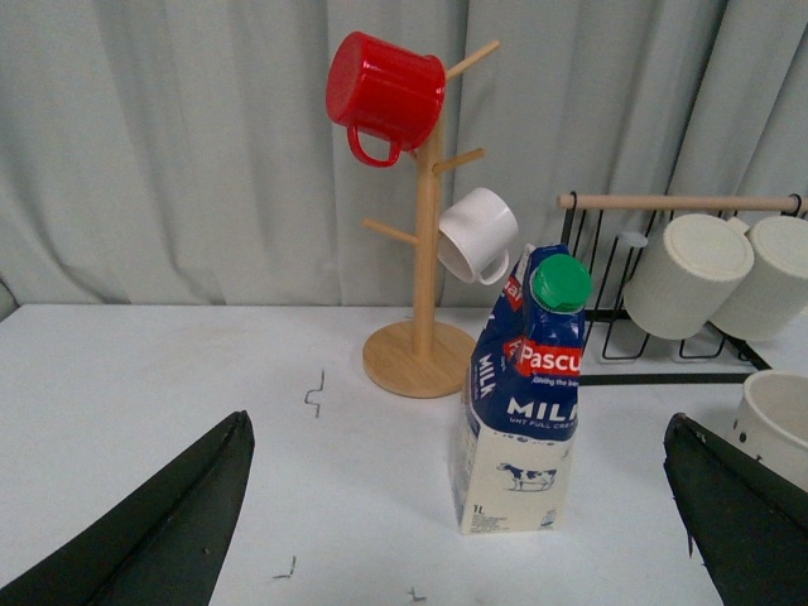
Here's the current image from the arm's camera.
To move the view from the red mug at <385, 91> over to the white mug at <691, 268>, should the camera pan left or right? right
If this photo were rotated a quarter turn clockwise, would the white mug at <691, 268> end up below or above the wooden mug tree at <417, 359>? below
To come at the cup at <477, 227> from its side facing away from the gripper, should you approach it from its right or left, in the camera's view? right
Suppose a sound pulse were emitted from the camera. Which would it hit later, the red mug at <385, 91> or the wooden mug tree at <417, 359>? the wooden mug tree
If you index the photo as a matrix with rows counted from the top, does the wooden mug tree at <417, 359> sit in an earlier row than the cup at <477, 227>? no
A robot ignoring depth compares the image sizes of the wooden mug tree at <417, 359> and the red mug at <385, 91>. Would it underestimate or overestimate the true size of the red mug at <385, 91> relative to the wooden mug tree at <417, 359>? overestimate
